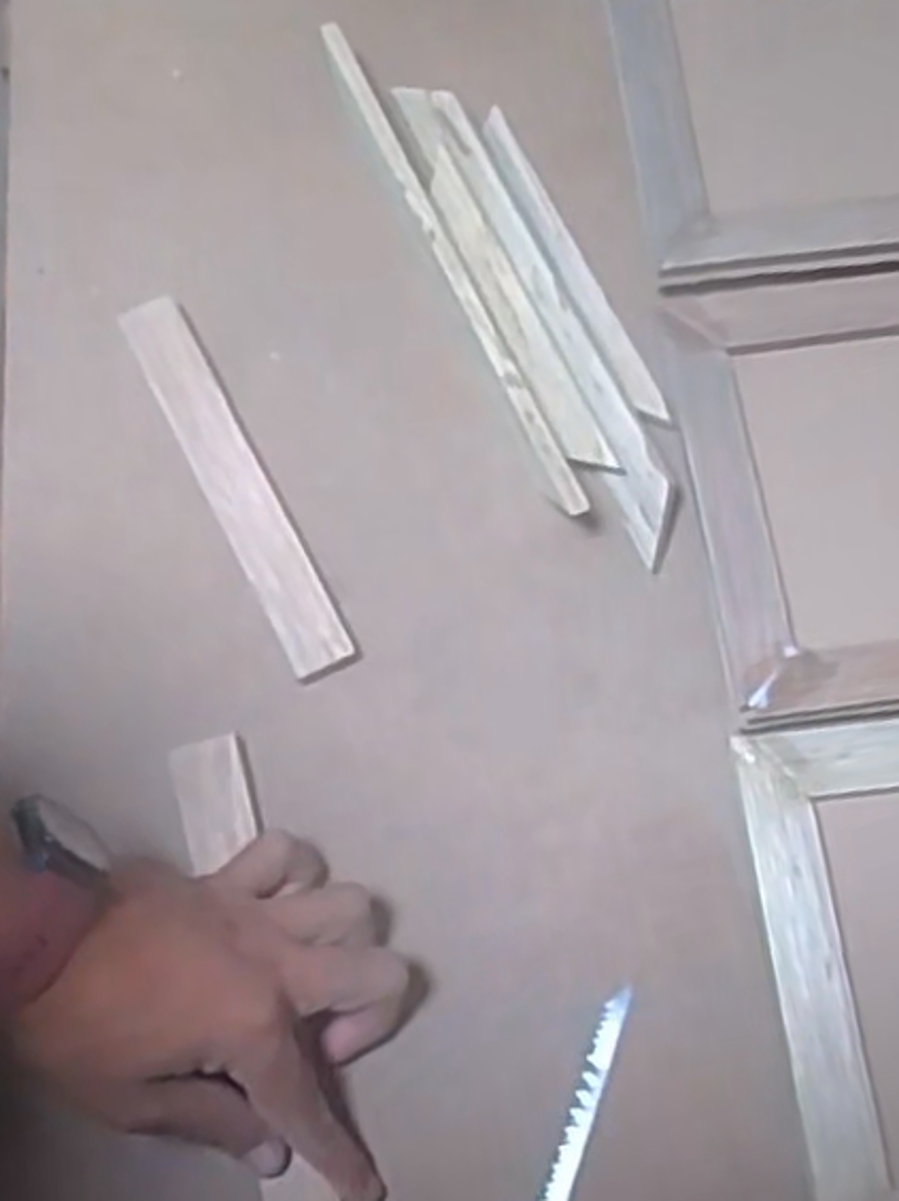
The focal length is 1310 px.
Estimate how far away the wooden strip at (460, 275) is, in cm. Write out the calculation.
Endpoints: (321, 26), (580, 521)
Real span ≈ 26.5 cm
Span in pixels = √((580 - 321)² + (521 - 26)²) = 559 px
Distance from the camera = focal length × real span / span in pixels = 1310 × 26.5 / 559 = 62.1 cm
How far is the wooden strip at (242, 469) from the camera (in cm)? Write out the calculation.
Endpoints: (144, 304), (330, 671)
Real span ≈ 18.7 cm
Span in pixels = √((330 - 144)² + (671 - 304)²) = 411 px
Distance from the camera = focal length × real span / span in pixels = 1310 × 18.7 / 411 = 59.6 cm
